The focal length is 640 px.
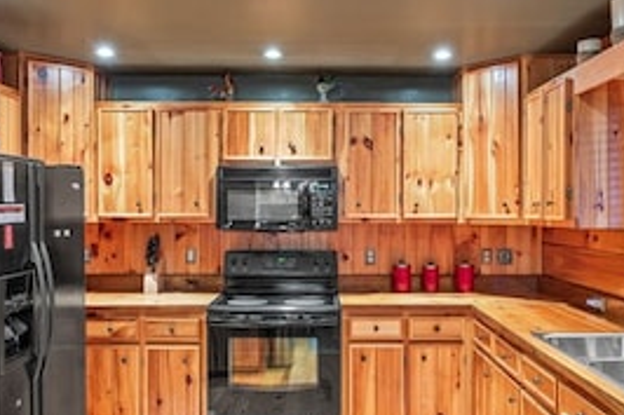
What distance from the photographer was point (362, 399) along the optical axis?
3.78 m

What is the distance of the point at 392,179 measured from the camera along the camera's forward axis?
13.6 ft

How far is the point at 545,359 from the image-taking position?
2394 mm

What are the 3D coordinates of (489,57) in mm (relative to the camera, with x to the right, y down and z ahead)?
(1075, -900, 3925)

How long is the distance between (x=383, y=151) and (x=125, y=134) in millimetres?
1635

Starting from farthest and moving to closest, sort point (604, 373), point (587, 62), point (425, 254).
point (425, 254) → point (587, 62) → point (604, 373)

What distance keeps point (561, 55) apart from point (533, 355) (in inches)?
81.6

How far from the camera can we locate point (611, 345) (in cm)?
273

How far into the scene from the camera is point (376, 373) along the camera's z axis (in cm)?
379

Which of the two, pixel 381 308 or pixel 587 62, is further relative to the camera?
pixel 381 308

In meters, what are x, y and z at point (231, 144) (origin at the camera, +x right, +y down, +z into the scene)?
(-0.51, -0.39, 4.12)

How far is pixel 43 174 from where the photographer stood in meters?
2.87

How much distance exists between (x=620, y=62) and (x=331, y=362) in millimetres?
2161

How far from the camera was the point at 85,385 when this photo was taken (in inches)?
136

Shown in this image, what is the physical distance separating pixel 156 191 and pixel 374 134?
1433 mm

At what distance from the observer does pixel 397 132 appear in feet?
13.6

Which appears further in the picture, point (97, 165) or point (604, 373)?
point (97, 165)

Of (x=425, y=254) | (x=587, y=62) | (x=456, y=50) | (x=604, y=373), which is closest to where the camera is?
(x=604, y=373)

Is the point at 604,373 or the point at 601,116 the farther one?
the point at 601,116

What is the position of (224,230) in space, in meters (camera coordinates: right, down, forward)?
(-0.57, 0.16, 4.21)

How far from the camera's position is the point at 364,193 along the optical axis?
4143 millimetres

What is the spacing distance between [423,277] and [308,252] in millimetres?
802

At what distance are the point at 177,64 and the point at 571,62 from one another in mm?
2390
